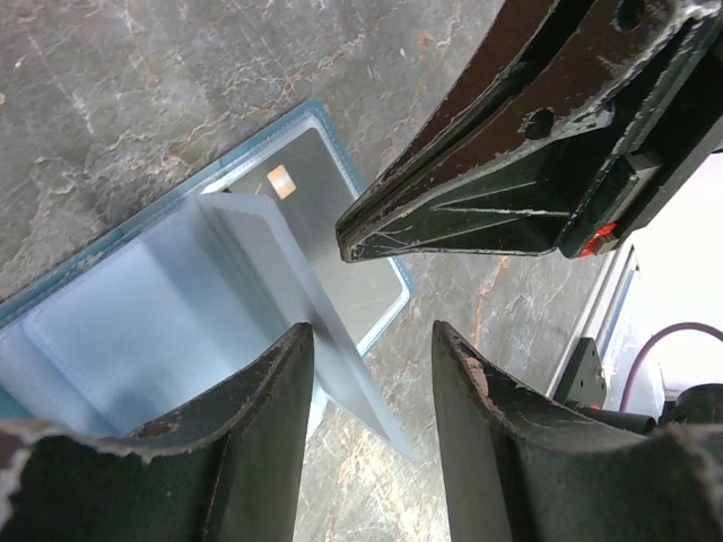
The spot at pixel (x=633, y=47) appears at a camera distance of 11.0 centimetres.
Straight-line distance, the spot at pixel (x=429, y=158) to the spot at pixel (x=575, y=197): 5.0 centimetres.
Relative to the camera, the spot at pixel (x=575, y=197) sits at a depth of 15.8 centimetres.
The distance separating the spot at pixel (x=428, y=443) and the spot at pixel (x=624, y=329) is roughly 36.5 centimetres.
